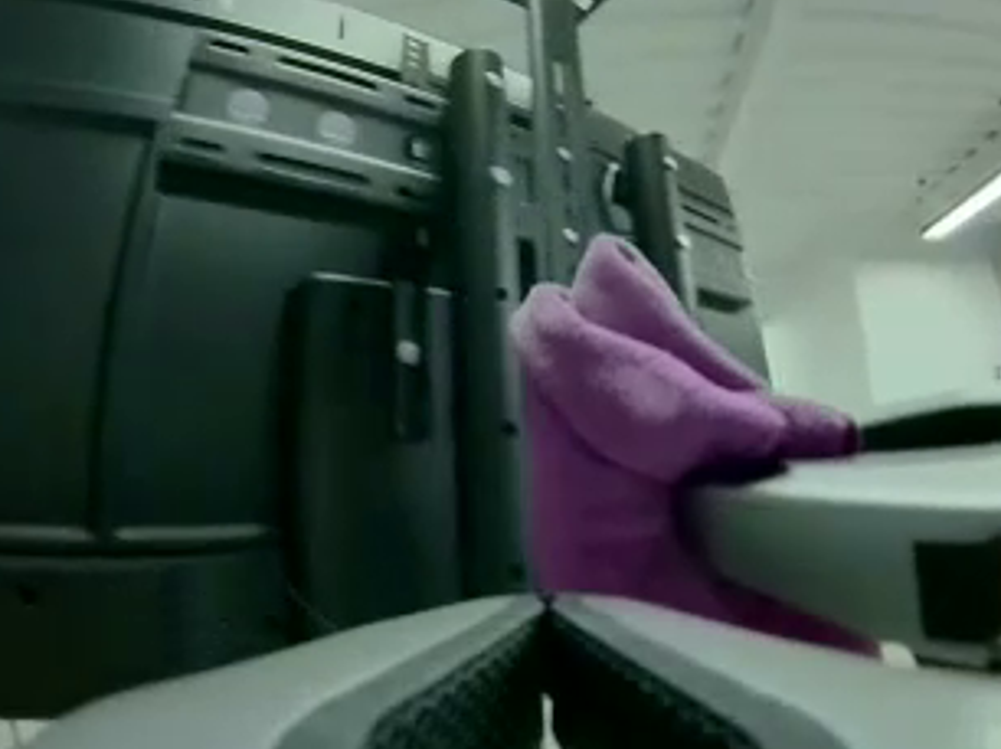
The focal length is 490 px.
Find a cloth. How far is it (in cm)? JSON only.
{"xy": [619, 420], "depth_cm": 11.5}
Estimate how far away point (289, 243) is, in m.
0.378
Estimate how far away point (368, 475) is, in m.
0.349
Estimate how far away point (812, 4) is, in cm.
166.9
